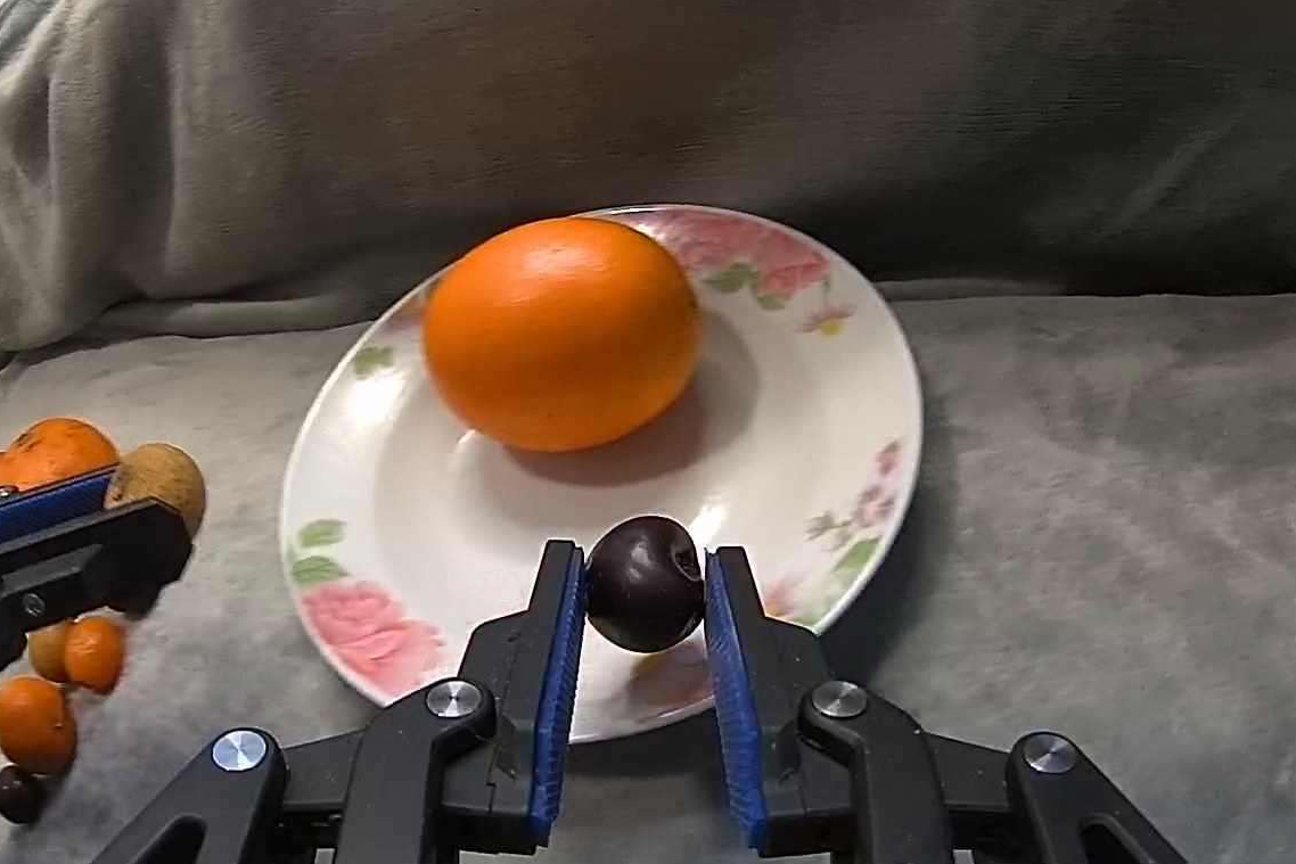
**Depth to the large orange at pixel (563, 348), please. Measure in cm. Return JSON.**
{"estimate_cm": 16.8}

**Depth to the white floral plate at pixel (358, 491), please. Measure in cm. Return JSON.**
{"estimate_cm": 19.9}

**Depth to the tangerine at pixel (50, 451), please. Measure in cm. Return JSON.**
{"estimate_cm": 21.7}

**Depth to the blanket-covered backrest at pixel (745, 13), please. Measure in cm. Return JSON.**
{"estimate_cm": 17.4}

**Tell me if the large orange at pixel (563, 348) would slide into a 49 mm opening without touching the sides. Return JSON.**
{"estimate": false}

